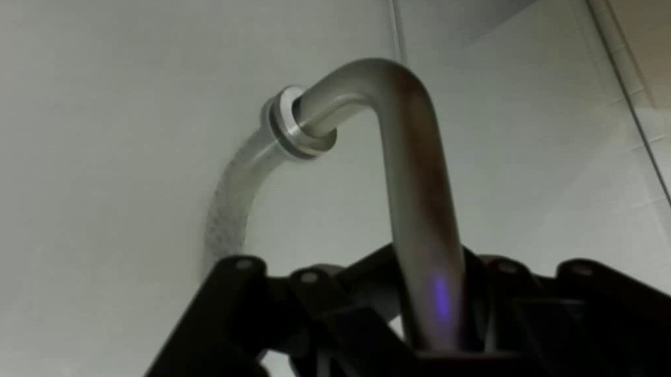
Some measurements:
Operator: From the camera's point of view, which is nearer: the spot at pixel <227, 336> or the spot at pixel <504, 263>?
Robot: The spot at pixel <227, 336>.
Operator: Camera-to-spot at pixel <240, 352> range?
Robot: 4 inches.
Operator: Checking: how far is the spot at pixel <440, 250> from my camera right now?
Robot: 5 inches.
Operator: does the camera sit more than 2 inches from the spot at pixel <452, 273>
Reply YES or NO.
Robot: YES.
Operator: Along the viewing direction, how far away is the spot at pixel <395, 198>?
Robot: 5 inches.
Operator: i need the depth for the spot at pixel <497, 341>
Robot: 4 inches.
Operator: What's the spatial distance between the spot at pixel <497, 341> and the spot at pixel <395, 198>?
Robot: 2 inches.
